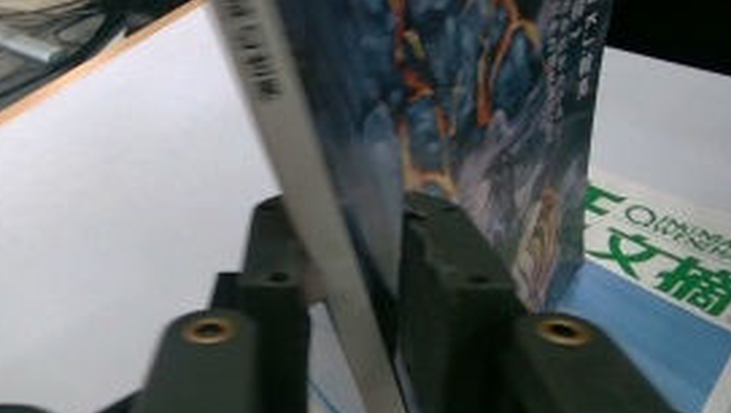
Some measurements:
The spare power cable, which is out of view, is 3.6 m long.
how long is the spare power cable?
The spare power cable is 3.6 m long.
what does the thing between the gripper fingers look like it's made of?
It looks like it's made of paper.
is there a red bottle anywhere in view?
No, there's no red bottle in view.
Please determine how far apart the table located at (x=82, y=225) and the surface at (x=284, y=255) are. (in cm) Round it. Answer in a sentence.
It's about 27 centimeters.
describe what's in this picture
A black two-fingered gripper is around an upright book with a dark blue and orange cover, over a white surface, with a green-lettered publication lying at the right.
